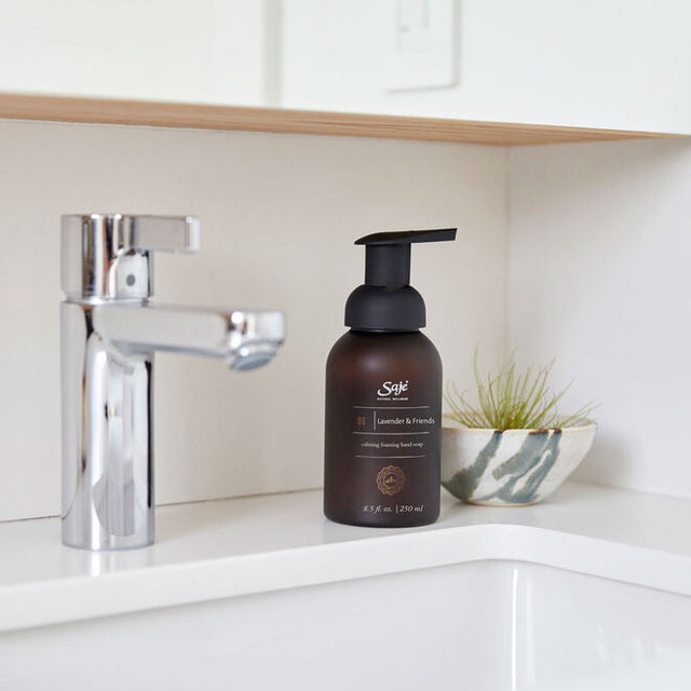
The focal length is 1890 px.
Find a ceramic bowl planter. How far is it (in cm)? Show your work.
Position in the image: (510, 462)
Endpoints: (442, 471), (586, 452)
Span in pixels = sqrt((586 - 442)^2 + (471 - 452)^2) = 145 px
Real span: about 8.6 cm
Depth = focal length * real span / span in pixels = 1890 * 8.6 / 145 = 112.1 cm
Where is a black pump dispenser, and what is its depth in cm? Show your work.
Position in the image: (390, 283)
Endpoints: (370, 330), (410, 230)
Span in pixels = sqrt((410 - 370)^2 + (330 - 230)^2) = 108 px
Real span: about 6.0 cm
Depth = focal length * real span / span in pixels = 1890 * 6.0 / 108 = 105.0 cm
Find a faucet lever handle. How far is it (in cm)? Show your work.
Position in the image: (119, 252)
Endpoints: (62, 269), (199, 229)
Span in pixels = sqrt((199 - 62)^2 + (269 - 229)^2) = 143 px
Real span: about 7.4 cm
Depth = focal length * real span / span in pixels = 1890 * 7.4 / 143 = 97.8 cm
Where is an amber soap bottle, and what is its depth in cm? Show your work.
Position in the image: (384, 396)
Endpoints: (378, 526), (391, 232)
Span in pixels = sqrt((391 - 378)^2 + (526 - 232)^2) = 294 px
Real span: about 16.4 cm
Depth = focal length * real span / span in pixels = 1890 * 16.4 / 294 = 105.4 cm
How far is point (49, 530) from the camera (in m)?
1.051
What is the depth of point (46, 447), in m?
1.082
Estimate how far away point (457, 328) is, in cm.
123.8
